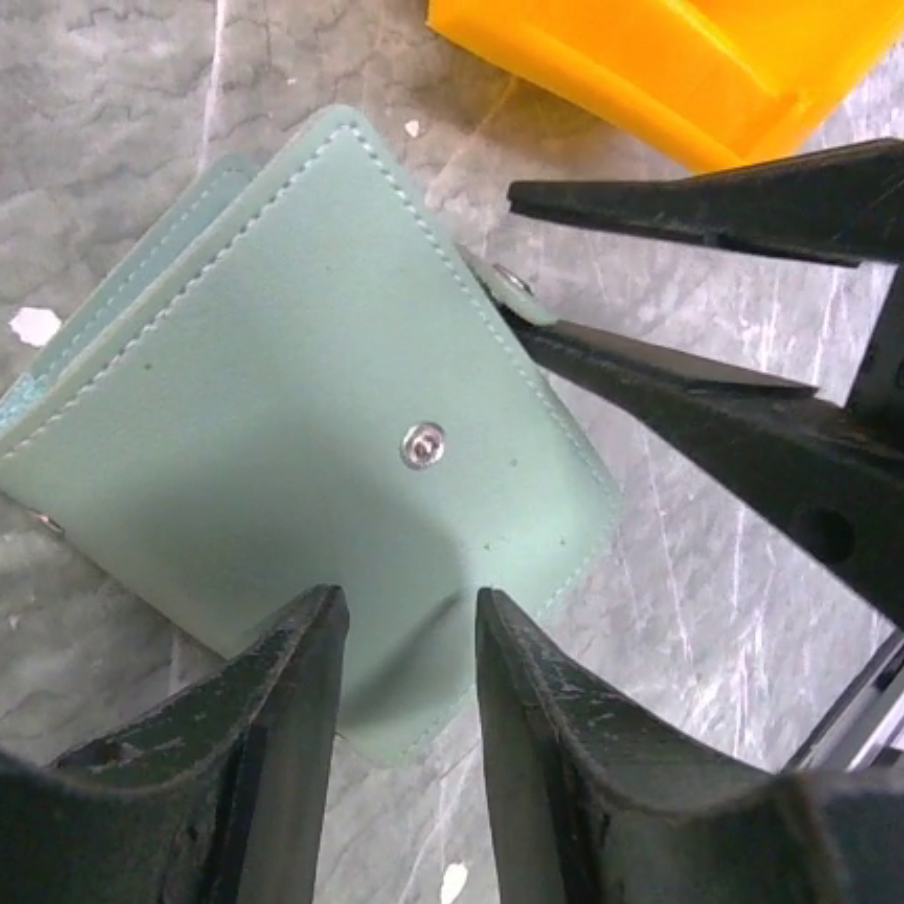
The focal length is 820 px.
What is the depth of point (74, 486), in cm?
12.1
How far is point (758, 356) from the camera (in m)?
0.301
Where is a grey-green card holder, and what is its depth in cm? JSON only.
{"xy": [312, 417], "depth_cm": 13.1}
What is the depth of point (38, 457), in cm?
11.7
